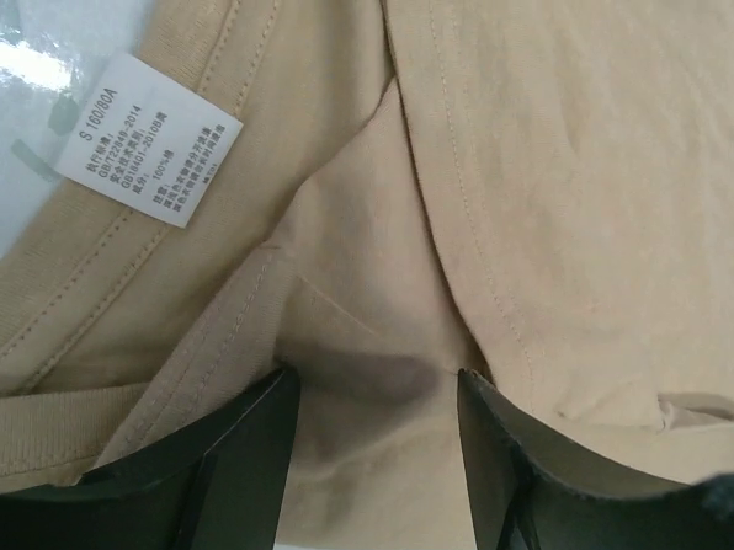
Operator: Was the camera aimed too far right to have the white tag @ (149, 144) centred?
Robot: yes
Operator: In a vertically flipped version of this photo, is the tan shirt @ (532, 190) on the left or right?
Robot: right
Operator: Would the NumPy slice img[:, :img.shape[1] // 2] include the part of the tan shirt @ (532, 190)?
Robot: no
